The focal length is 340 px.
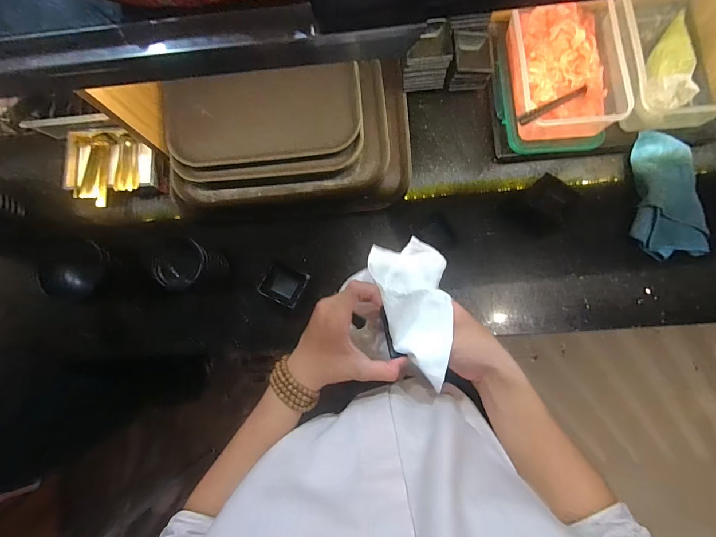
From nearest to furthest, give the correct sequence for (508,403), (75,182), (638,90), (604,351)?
(508,403), (638,90), (75,182), (604,351)

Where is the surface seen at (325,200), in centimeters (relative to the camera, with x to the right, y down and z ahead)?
(-6.0, -12.4, 62.4)

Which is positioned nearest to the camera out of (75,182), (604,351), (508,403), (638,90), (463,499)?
(463,499)

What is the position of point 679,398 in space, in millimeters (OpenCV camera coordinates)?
(1257, 508, 1345)

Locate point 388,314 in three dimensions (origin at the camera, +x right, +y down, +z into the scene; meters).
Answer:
(0.032, 0.049, 0.369)

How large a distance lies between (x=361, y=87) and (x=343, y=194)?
0.670ft

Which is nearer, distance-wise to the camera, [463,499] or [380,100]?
[463,499]

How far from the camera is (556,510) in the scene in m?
0.36

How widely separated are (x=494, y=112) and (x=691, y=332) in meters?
1.42

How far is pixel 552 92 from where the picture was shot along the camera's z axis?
1.980 ft

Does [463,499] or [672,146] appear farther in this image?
[672,146]

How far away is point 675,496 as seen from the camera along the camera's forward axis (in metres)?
1.33

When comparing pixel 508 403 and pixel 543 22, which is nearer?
pixel 508 403

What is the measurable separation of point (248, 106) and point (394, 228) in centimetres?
33.8

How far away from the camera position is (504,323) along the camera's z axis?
1.971 ft

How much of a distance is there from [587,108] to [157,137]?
2.514ft

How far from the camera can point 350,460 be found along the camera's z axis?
32.7 cm

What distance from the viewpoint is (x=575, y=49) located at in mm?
593

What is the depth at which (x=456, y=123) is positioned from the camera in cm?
65.7

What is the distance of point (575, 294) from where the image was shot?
591mm

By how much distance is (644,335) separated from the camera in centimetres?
137.1

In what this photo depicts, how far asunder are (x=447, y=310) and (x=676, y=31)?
2.351 ft

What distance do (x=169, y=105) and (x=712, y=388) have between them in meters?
2.00
